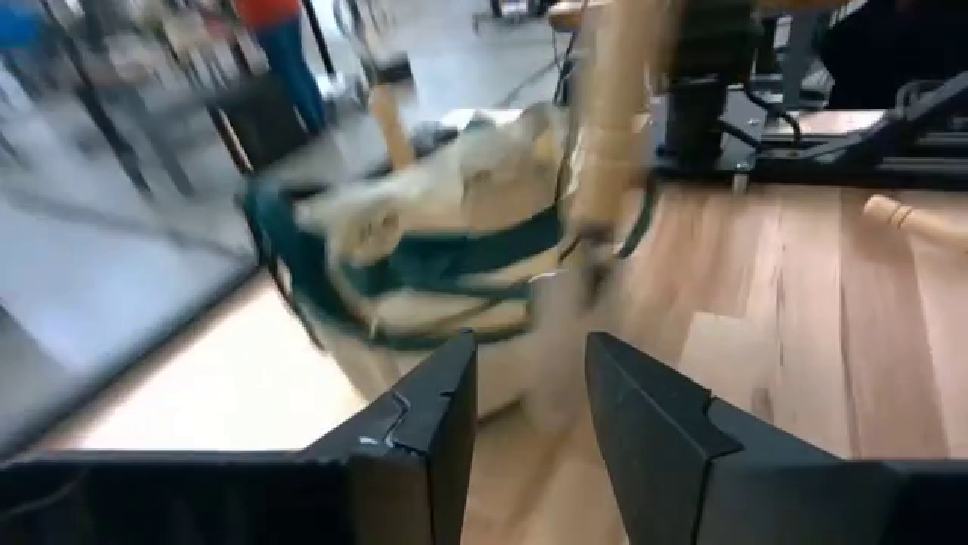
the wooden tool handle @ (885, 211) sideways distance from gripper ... Right 12 in
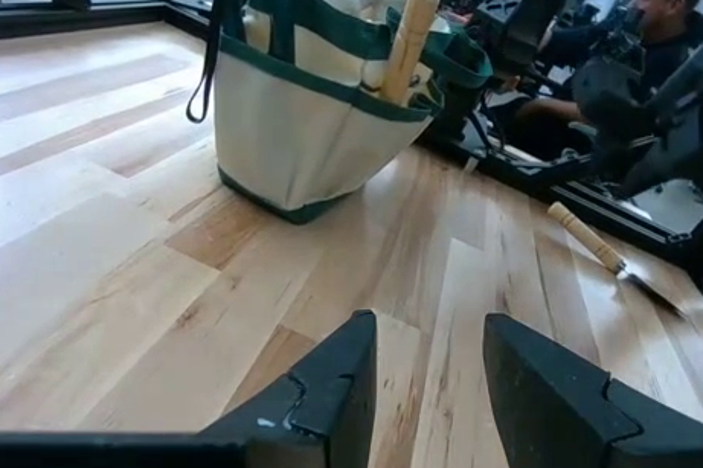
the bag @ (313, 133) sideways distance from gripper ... Left 2 in
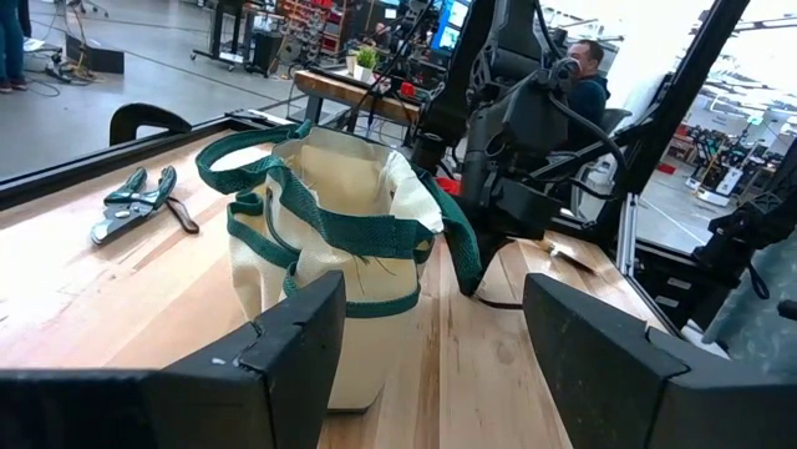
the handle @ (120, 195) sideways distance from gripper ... Left 11 in
